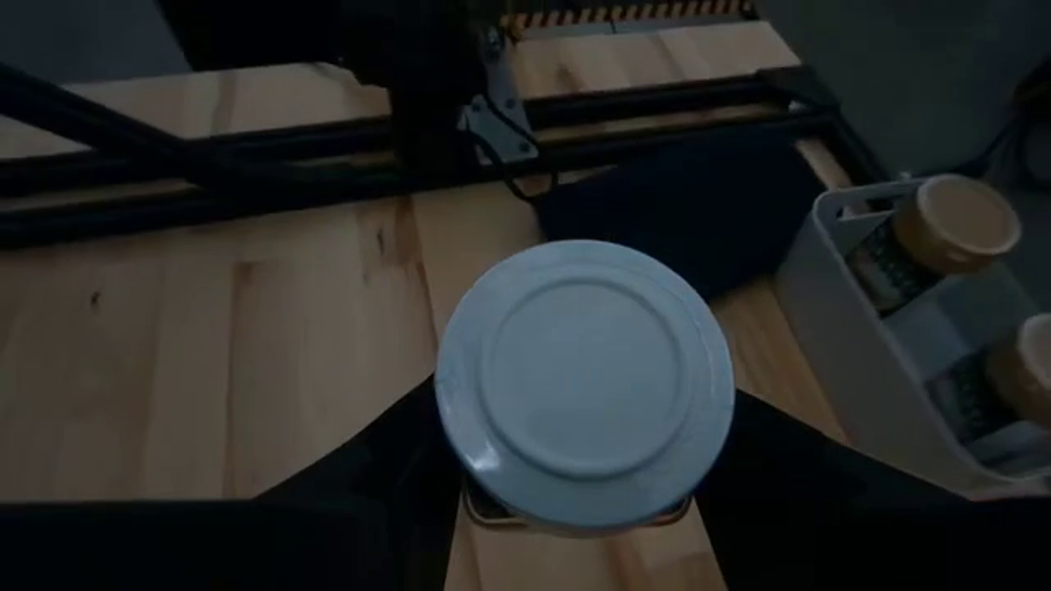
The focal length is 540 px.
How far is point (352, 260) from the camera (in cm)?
40.6
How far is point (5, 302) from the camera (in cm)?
37.3
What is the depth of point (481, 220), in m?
0.431
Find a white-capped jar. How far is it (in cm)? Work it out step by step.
Location: (585, 381)
Edges: (438, 407), (731, 365)
Span in the image = √((731 - 438)² + (407 - 365)²) = 296 px
Real span ≈ 4.5 cm
Depth = focal length · real span / span in the image = 540 · 4.5 / 296 = 8.2 cm
